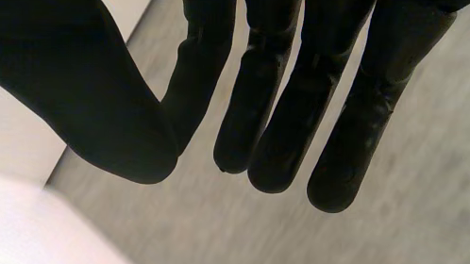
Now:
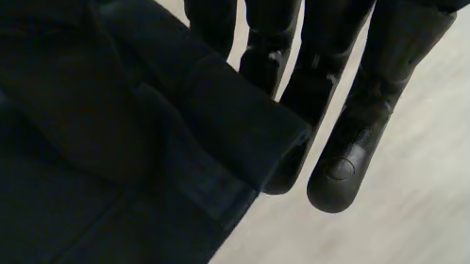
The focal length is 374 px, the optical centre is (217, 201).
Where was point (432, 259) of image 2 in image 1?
out of view
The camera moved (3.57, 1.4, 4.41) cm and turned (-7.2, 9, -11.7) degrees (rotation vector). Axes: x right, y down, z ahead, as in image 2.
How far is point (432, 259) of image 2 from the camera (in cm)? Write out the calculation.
Match in image 1: out of view, so can't triangulate
Depth by eye ≈ 49.8 cm
